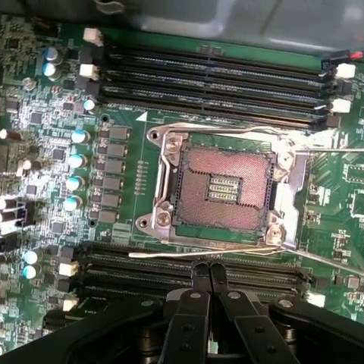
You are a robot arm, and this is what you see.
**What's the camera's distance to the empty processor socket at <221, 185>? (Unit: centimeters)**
18.8cm

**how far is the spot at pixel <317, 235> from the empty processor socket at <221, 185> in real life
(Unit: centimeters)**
7.1cm

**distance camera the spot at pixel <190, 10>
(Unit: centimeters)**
16.5cm

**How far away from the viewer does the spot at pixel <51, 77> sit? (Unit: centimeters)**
18.5cm

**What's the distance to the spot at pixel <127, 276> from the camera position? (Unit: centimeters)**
19.0cm

